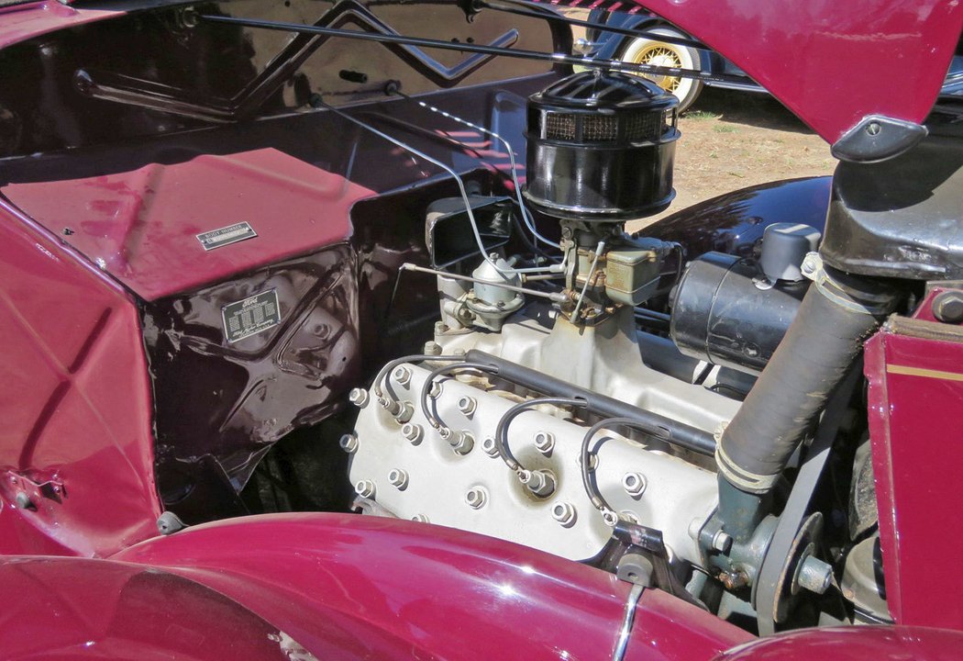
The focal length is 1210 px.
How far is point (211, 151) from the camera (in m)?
1.700
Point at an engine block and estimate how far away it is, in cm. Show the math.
Location: (498, 491)
Edges: (348, 436), (712, 511)
Size in the image = sqrt((712 - 348)^2 + (511 - 436)^2) = 372 px
True size: about 48.8 cm
Depth = focal length * true size / size in the image = 1210 * 48.8 / 372 = 158.7 cm
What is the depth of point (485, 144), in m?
2.011
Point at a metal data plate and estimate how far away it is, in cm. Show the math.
Location: (226, 235)
Edges: (197, 240), (253, 229)
Size in the image = sqrt((253 - 197)^2 + (240 - 229)^2) = 57 px
True size: about 7.5 cm
Depth = focal length * true size / size in the image = 1210 * 7.5 / 57 = 159.2 cm
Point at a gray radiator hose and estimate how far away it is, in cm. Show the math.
Location: (801, 375)
Edges: (733, 484), (862, 279)
Size in the image = sqrt((862 - 733)^2 + (484 - 279)^2) = 242 px
True size: about 25.1 cm
Depth = focal length * true size / size in the image = 1210 * 25.1 / 242 = 125.5 cm
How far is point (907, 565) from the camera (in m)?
1.204
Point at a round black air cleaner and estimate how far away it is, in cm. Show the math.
Location: (602, 147)
Edges: (525, 191), (677, 104)
Size in the image = sqrt((677 - 525)^2 + (191 - 104)^2) = 175 px
True size: about 22.4 cm
Depth = focal length * true size / size in the image = 1210 * 22.4 / 175 = 154.9 cm
